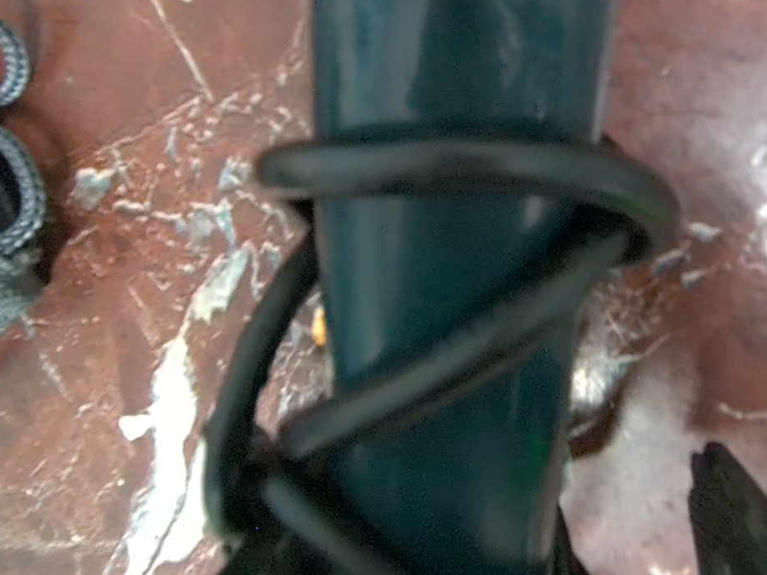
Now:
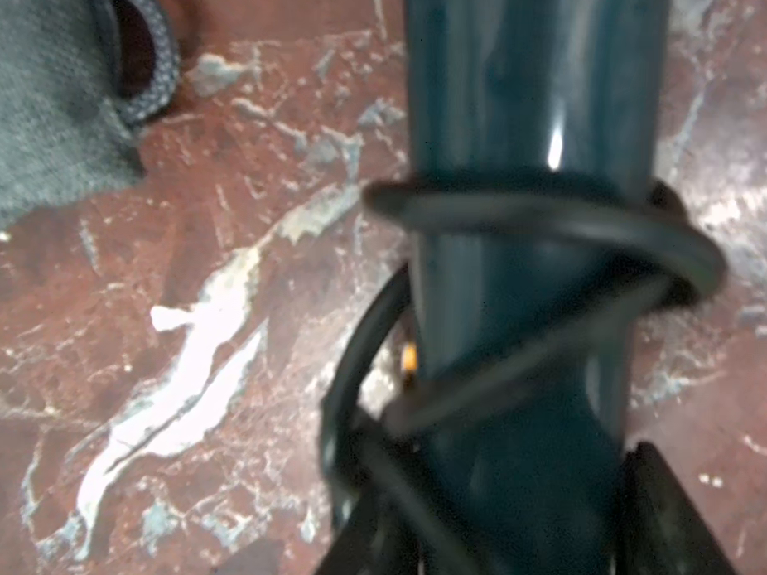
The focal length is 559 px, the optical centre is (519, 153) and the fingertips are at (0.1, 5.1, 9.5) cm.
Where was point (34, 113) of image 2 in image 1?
out of view
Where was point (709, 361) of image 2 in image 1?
[644, 329]
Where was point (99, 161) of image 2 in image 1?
out of view
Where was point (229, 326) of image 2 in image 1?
[185, 419]
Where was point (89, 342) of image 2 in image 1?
[83, 466]
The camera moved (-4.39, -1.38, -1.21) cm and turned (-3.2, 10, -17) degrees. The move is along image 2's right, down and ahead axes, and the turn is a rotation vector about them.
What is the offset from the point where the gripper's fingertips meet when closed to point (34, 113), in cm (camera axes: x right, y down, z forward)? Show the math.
Match in image 1: out of view, so can't triangulate
Estimated depth ≈ 9.3 cm
Right of the camera = (x - centre x) × depth / focal length = (34 - 519) × 9.3 / 559 = -8.1 cm
Down from the camera = (y - centre y) × depth / focal length = (113 - 153) × 9.3 / 559 = -0.7 cm
Offset = (right, down, depth) - fingertips = (-8.1, -0.7, 9.3) - (0.1, 5.1, 9.5) = (-8.2, -5.8, -0.2) cm
Between the fingers? no
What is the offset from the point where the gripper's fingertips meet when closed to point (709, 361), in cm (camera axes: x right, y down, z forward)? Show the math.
Match in image 1: (644, 329)
Lens distortion: small
With the camera's turn undone = (644, 329) rotated by (3.2, -10, 17) degrees = (494, 307)
Disparity in x = 494 - 709 = -215 px
Pixels from centre = 494 - 519 = -25 px
Depth = (focal length × move right - pixels from centre × move ahead) / disparity = (559 × (-4.39) - (-25) × (-1.21)) / (-215) = (-2454.01 - 30.25) / (-215) = -2484.26 / (-215) = 11.6 cm
Right of the camera ≈ 3.9 cm
Down from the camera ≈ 4.0 cm
Offset = (right, down, depth) - fingertips = (3.9, 4.0, 11.6) - (0.1, 5.1, 9.5) = (3.8, -1.1, 2.1) cm
Between the fingers? no
